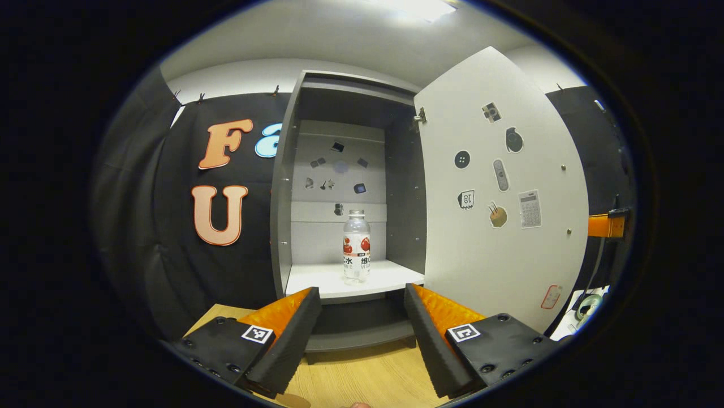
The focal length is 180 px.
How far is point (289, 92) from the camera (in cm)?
80.3
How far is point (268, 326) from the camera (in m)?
0.074
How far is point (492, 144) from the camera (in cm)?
24.0
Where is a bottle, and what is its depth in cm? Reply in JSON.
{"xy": [356, 246], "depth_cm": 38.5}
